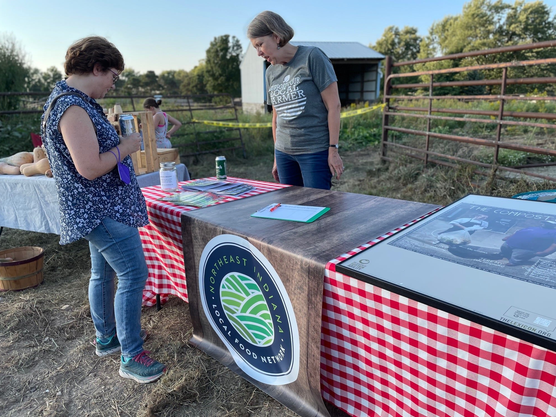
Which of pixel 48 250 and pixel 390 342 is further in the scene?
pixel 48 250

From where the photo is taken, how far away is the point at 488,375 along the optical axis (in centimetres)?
102

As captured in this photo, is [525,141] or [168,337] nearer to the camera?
[168,337]

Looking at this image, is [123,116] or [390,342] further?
[123,116]

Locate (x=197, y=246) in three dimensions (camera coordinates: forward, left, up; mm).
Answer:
(1860, 407, -191)

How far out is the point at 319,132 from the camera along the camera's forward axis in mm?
2455

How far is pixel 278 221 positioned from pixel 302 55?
1.20 m

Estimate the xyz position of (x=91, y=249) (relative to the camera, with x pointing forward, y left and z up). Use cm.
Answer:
(198, 101, -22)

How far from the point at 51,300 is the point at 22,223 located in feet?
2.75

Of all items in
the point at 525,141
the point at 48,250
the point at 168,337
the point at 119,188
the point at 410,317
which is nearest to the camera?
the point at 410,317

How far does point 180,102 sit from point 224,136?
475 inches

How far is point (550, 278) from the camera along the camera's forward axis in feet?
3.34

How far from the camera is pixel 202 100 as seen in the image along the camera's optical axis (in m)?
33.0

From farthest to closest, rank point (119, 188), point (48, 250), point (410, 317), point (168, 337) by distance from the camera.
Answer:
point (48, 250) > point (168, 337) > point (119, 188) > point (410, 317)

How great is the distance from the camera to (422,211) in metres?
1.77

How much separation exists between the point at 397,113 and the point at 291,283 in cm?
589

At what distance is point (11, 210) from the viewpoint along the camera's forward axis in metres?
3.35

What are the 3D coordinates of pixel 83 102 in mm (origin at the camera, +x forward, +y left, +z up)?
(1550, 822, 449)

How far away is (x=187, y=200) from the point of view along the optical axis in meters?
2.22

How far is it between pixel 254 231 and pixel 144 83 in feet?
168

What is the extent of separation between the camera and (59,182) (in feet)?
5.42

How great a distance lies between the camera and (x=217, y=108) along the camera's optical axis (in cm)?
881

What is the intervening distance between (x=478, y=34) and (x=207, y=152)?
40.8 metres
